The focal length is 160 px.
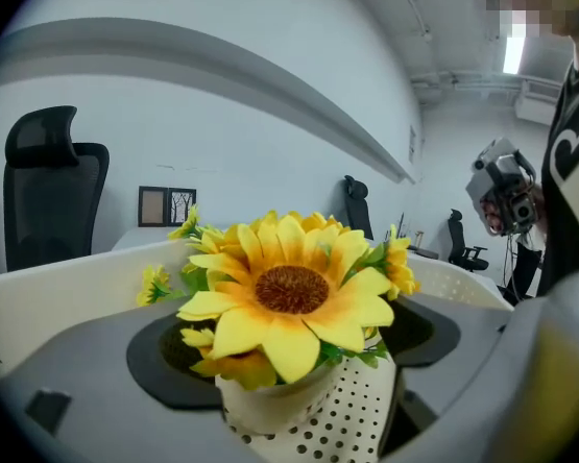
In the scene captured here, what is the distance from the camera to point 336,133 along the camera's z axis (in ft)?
3.097

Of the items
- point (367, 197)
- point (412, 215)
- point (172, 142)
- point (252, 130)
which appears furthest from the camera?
point (412, 215)

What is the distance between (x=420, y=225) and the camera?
2133mm

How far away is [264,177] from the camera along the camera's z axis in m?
0.753

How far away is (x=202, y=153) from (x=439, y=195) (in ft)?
10.016

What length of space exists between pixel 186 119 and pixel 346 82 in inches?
35.75

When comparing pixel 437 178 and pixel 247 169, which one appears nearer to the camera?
pixel 247 169

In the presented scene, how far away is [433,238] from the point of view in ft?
6.514

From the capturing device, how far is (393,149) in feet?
4.096

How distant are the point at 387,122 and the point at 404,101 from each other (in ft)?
2.553

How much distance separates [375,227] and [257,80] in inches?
69.95

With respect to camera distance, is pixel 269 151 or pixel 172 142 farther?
pixel 269 151

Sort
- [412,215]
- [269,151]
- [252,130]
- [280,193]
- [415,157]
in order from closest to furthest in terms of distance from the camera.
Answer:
[252,130] → [269,151] → [280,193] → [415,157] → [412,215]

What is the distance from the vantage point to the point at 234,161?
0.644m

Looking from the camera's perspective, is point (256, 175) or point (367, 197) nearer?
point (256, 175)

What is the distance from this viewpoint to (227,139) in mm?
595

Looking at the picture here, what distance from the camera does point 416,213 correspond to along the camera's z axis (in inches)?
85.66

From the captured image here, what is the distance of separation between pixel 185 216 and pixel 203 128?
0.358 m

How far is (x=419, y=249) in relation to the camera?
1.826 m

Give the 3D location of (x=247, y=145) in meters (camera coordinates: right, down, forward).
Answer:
(-0.196, -0.389, 0.653)

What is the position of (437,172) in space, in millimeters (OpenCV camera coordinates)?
(2398, -938, 1818)

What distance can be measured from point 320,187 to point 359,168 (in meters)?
0.513

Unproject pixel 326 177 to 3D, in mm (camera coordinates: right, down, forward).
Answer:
(244, -364, 1005)
